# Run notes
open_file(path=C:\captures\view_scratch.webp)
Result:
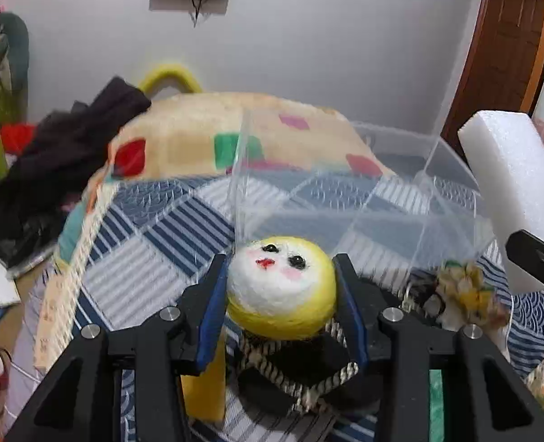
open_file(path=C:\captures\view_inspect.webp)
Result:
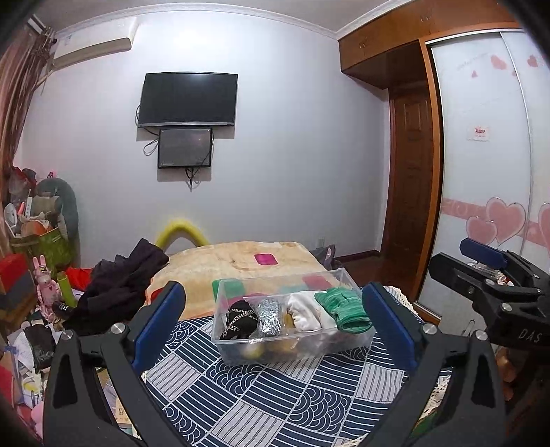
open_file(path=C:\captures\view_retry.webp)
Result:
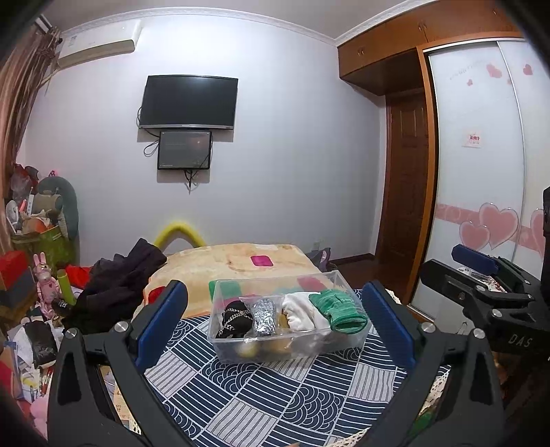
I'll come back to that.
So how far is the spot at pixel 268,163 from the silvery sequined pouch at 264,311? approx 153.0 centimeters
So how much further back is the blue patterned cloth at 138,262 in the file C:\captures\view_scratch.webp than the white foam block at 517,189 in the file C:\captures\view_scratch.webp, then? Roughly 10.7 centimeters.
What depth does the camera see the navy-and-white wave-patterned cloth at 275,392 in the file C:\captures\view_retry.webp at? Somewhere near 23.5 centimeters.
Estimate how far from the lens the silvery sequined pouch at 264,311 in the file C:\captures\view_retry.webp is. The depth is 29.3 centimeters.
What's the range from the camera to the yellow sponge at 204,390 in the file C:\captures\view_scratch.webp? 12.1 centimeters from the camera.
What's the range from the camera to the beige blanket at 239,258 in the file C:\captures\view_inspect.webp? I'd estimate 88.6 centimeters.
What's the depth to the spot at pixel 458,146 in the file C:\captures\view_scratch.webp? 181.0 centimeters from the camera.
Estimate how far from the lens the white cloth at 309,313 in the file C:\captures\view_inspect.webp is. 31.7 centimeters, roughly.
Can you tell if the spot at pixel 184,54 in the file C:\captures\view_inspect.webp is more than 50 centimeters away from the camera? yes
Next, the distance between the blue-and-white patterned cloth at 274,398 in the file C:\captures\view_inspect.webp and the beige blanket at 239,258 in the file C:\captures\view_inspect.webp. 68.1 centimeters or so.
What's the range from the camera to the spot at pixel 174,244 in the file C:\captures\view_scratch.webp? 23.3 centimeters.
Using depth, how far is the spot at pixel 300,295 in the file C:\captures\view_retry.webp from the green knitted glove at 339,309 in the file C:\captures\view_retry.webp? The distance is about 8.0 centimeters.
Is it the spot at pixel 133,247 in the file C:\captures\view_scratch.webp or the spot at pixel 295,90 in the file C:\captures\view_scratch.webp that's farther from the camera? I think the spot at pixel 295,90 in the file C:\captures\view_scratch.webp.
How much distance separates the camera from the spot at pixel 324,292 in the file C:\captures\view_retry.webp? Maybe 35.8 centimeters.
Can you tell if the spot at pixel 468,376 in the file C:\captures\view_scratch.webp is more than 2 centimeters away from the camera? yes
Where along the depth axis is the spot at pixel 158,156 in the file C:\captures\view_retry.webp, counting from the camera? 128.9 centimeters or so.
